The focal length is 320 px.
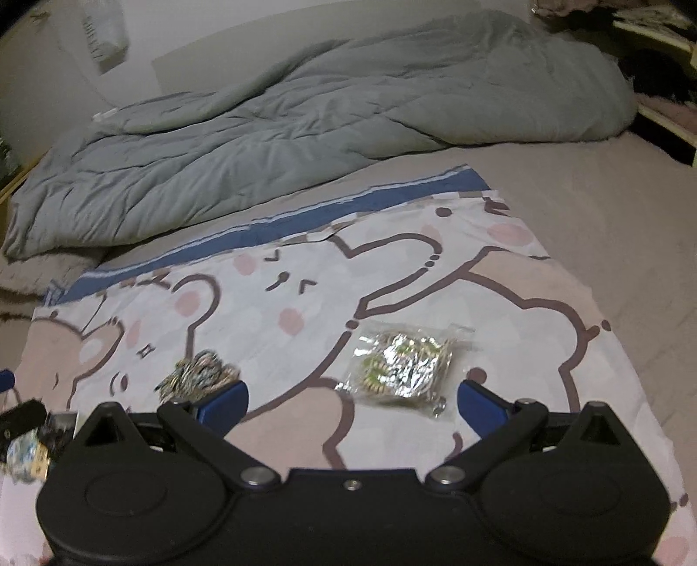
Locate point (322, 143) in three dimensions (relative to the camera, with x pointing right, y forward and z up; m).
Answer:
(-0.067, 0.596, 0.319)

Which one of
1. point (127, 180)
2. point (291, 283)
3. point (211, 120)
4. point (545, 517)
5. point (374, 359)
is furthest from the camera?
point (211, 120)

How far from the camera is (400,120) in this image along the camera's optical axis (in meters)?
0.586

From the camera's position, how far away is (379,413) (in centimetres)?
28.3

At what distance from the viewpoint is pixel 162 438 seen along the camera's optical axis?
0.075m

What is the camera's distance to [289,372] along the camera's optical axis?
335mm

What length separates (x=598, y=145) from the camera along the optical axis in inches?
22.50

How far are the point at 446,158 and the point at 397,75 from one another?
0.315m

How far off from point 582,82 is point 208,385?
104.0 cm

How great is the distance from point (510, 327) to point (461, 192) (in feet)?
0.791

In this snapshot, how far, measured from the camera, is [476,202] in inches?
17.36

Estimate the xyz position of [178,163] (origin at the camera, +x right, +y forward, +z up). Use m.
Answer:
(-0.399, 0.602, 0.314)

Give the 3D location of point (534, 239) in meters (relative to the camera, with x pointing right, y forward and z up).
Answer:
(0.237, 0.378, 0.084)

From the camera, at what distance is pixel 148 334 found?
40.0cm

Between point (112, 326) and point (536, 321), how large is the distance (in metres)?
0.603

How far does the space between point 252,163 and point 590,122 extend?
2.683 ft

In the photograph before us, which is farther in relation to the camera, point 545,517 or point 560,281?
point 560,281

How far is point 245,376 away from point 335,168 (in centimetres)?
45.0

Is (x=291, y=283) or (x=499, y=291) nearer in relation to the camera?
(x=499, y=291)

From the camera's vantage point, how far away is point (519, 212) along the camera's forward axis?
0.436 m

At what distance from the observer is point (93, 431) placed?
6.0 centimetres

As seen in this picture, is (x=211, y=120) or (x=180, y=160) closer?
(x=180, y=160)

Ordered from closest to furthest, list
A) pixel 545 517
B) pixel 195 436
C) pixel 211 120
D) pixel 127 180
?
pixel 545 517 < pixel 195 436 < pixel 127 180 < pixel 211 120
